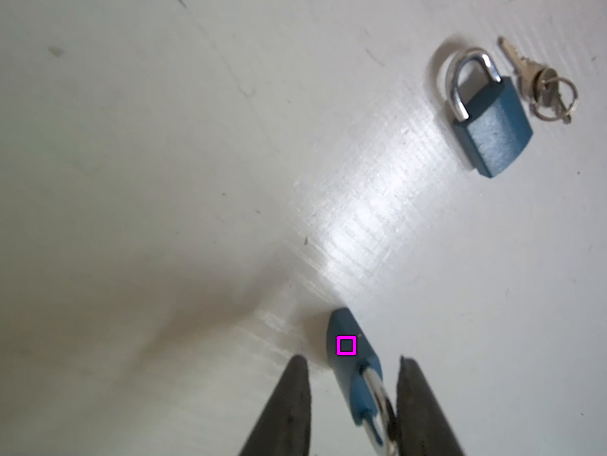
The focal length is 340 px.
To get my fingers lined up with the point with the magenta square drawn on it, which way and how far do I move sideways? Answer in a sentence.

I need to move sideways to line up with the point with the magenta square drawn on it, and the move is 2 mm to the left.

